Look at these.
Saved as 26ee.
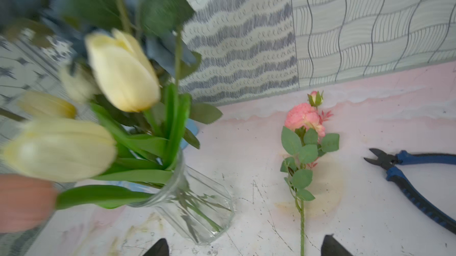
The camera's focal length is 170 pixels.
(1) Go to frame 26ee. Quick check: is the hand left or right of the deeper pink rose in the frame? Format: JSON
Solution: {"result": "left"}
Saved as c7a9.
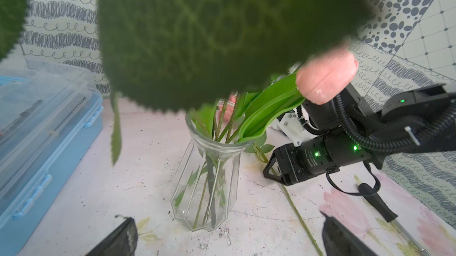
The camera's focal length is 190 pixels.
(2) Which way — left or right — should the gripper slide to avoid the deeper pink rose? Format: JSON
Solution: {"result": "left"}
